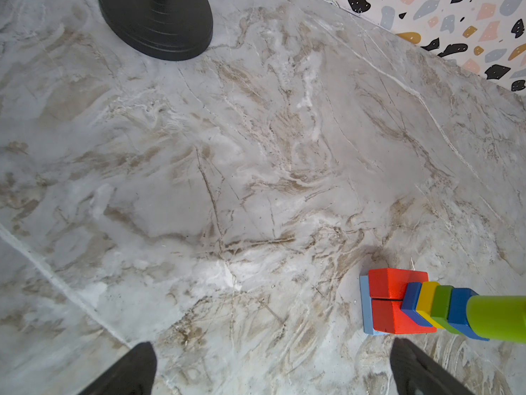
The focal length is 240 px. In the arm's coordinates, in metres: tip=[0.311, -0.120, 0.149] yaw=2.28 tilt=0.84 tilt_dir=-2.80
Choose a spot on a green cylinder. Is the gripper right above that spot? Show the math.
Green cylinder: at (502, 320)
Spot straight below the gripper: (215, 324)
Error right in the picture: about 0.180 m
Error up in the picture: about 0.006 m
Picture right, in the arm's axes = (cos(yaw), sin(yaw)) = (cos(2.28), sin(2.28)) = (-0.651, 0.759)
Picture up, in the arm's axes = (-sin(yaw), cos(yaw)) = (-0.759, -0.651)
Move = error right * picture right + error up * picture up = 0.180 * (-0.651, 0.759) + 0.006 * (-0.759, -0.651) = (-0.122, 0.133) m
Target = tip + move = (0.311, -0.120) + (-0.122, 0.133) = (0.189, 0.013) m
Length of the move = sqrt((-0.122)^2 + 0.133^2) = 0.180 m
Lined up (within 0.02 m)? 0.180 >= 0.02, so no
